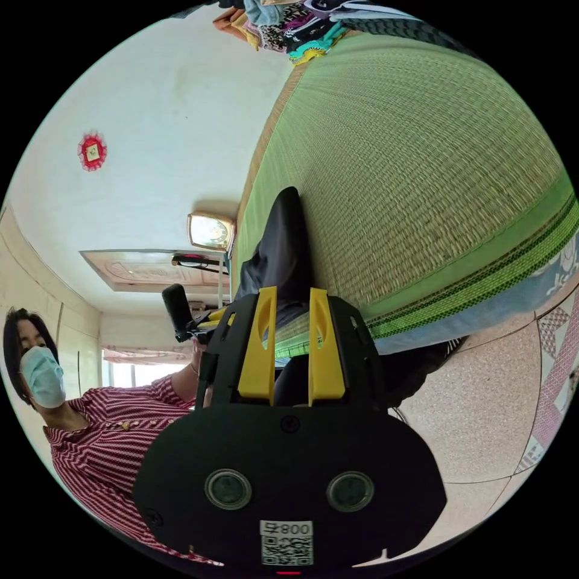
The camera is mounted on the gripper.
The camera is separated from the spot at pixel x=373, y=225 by 15 centimetres.
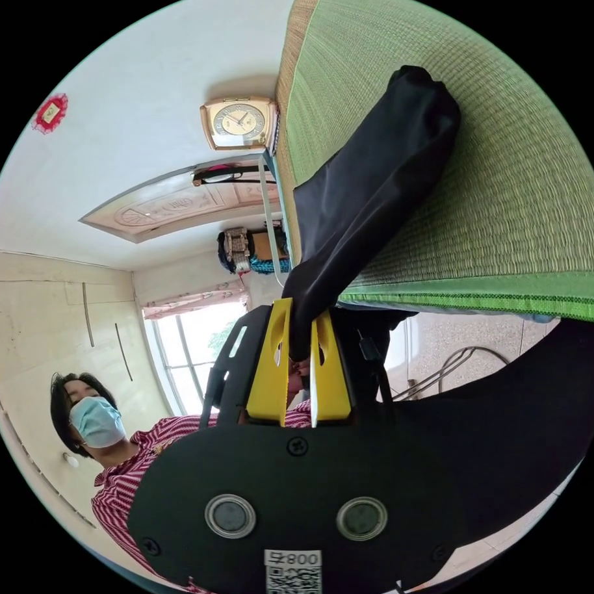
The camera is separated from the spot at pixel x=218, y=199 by 165 centimetres.
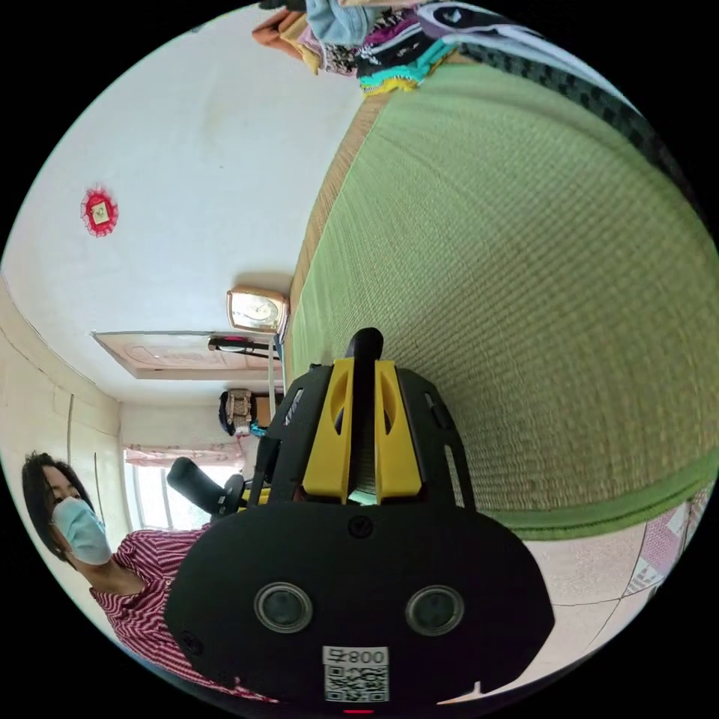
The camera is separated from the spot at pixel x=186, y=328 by 124 centimetres.
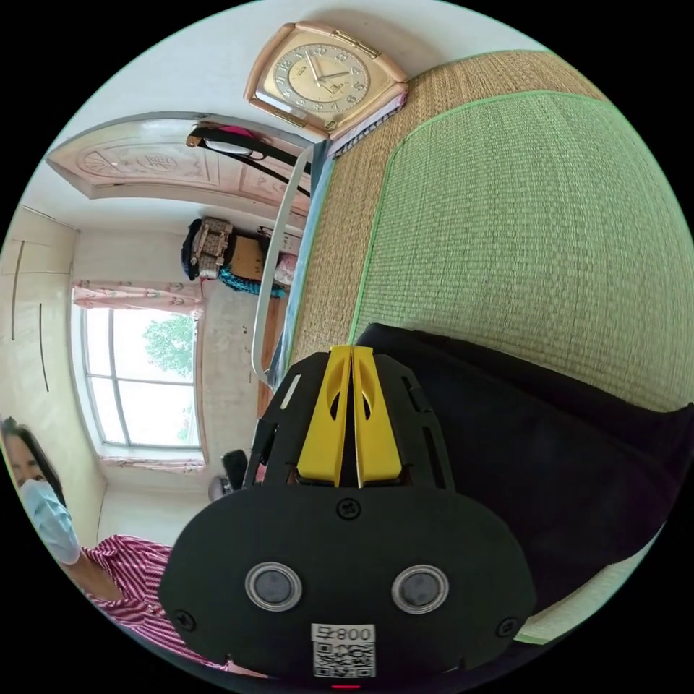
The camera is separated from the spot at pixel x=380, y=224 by 32 centimetres.
